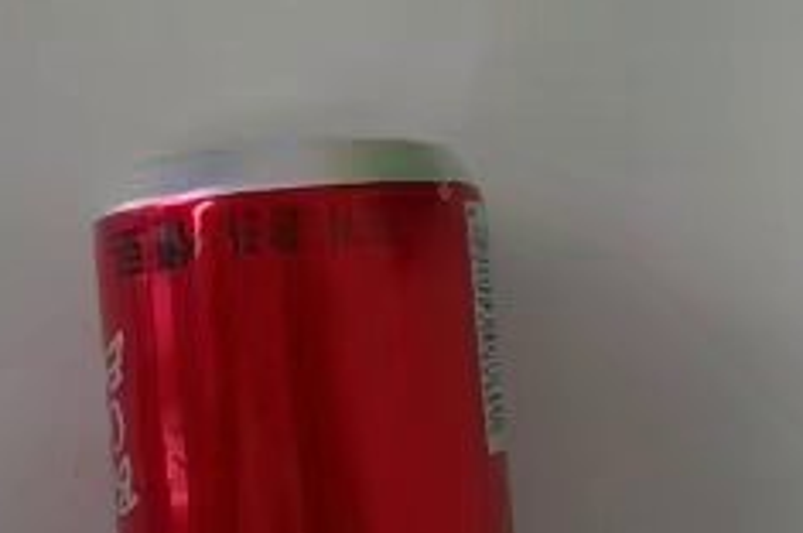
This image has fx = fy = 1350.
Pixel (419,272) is 0.048 metres above the table.
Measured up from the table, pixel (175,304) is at 0.050 metres.
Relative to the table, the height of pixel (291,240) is 0.053 metres.
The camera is 0.210 metres above the table.
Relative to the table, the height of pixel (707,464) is 0.000 metres.
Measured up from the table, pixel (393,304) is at 0.050 metres.
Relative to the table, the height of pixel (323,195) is 0.053 metres.
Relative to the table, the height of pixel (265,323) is 0.053 metres.
